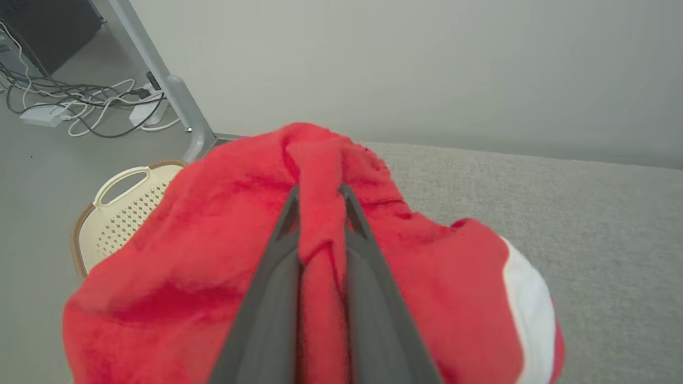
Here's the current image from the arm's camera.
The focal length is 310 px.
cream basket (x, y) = (119, 207)
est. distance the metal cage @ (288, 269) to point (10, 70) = Metal cage not found.
